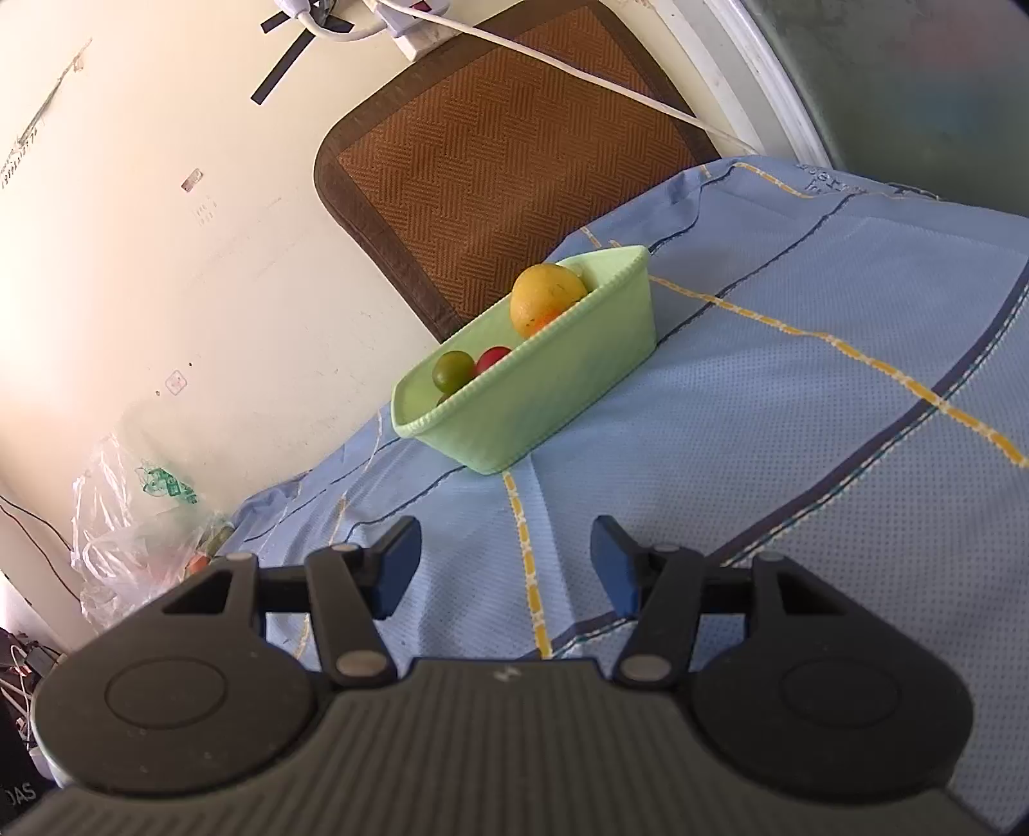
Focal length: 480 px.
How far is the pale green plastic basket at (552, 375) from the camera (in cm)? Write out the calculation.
Actual size ~ 14.5 cm
Opposite edges: (426, 443), (647, 274)
Apparent size = sqrt((647 - 426)**2 + (443 - 274)**2) = 278 px
Depth = focal length * actual size / apparent size = 480 * 14.5 / 278 = 25.0 cm
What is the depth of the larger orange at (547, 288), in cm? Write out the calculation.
Actual size ~ 5.4 cm
Opposite edges: (511, 316), (571, 271)
Apparent size = sqrt((571 - 511)**2 + (316 - 271)**2) = 75 px
Depth = focal length * actual size / apparent size = 480 * 5.4 / 75 = 34.6 cm
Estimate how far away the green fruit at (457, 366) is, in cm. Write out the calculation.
Actual size ~ 2.8 cm
Opposite edges: (436, 387), (469, 355)
Apparent size = sqrt((469 - 436)**2 + (387 - 355)**2) = 46 px
Depth = focal length * actual size / apparent size = 480 * 2.8 / 46 = 29.2 cm
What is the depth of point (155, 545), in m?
0.496
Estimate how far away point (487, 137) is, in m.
0.427
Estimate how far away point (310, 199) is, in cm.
45.3
